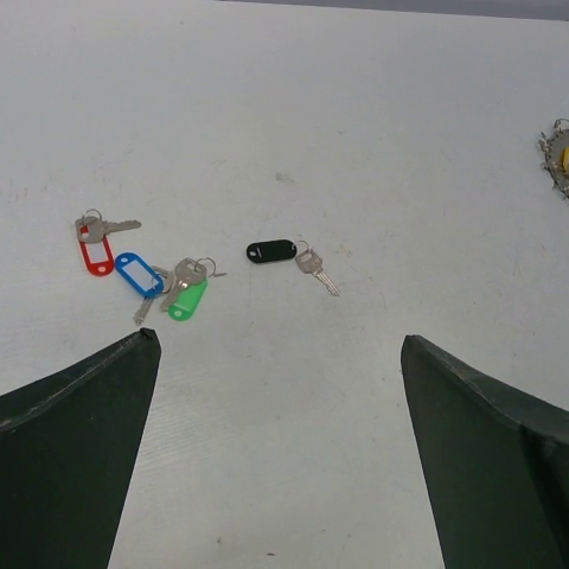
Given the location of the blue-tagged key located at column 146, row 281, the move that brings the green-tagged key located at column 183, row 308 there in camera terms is 30mm left, 23mm up and 2mm back.
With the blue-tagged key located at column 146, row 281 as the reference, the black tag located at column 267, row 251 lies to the right in the picture.
